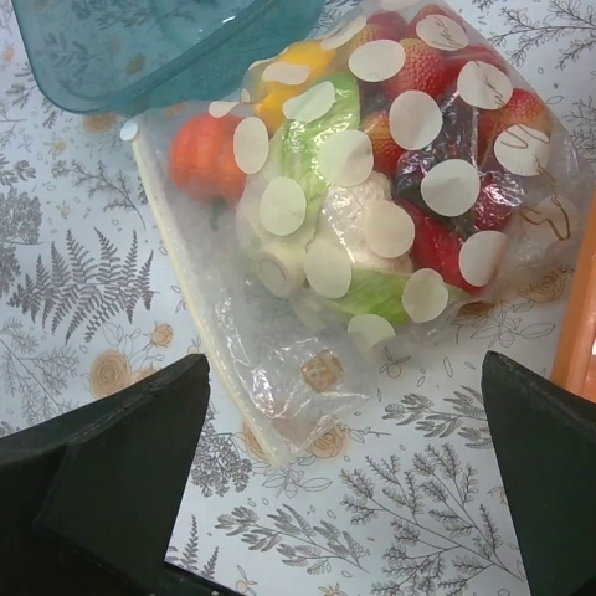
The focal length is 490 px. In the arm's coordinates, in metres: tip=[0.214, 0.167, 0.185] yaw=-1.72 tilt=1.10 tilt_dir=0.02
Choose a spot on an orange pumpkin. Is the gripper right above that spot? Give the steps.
Orange pumpkin: at (204, 168)
Spot straight below the gripper: (434, 386)
Error right in the picture ≈ -0.125 m
Error up in the picture ≈ 0.131 m
Picture right, in the arm's axes = (cos(yaw), sin(yaw)) = (cos(-1.72), sin(-1.72)) = (-0.149, -0.989)
Picture up, in the arm's axes = (-sin(yaw), cos(yaw)) = (0.989, -0.149)
Move = error right · picture right + error up · picture up = -0.125 · (-0.149, -0.989) + 0.131 · (0.989, -0.149) = (0.148, 0.104) m
Goal = tip + move = (0.214, 0.167) + (0.148, 0.104) = (0.362, 0.271) m
Length of the move = √(0.148² + 0.104²) = 0.181 m
Lined up (within 0.02 m)? 0.181 ≥ 0.02, so no
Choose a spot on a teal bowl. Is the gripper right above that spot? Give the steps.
Teal bowl: at (127, 56)
Spot straight below the gripper: (434, 386)
Error right in the picture ≈ -0.268 m
Error up in the picture ≈ 0.297 m
Picture right, in the arm's axes = (cos(yaw), sin(yaw)) = (cos(-1.72), sin(-1.72)) = (-0.149, -0.989)
Picture up, in the arm's axes = (-sin(yaw), cos(yaw)) = (0.989, -0.149)
Move = error right · picture right + error up · picture up = -0.268 · (-0.149, -0.989) + 0.297 · (0.989, -0.149) = (0.334, 0.221) m
Goal = tip + move = (0.214, 0.167) + (0.334, 0.221) = (0.548, 0.388) m
Length of the move = √(0.334² + 0.221²) = 0.400 m
Lined up (within 0.02 m)? 0.400 ≥ 0.02, so no
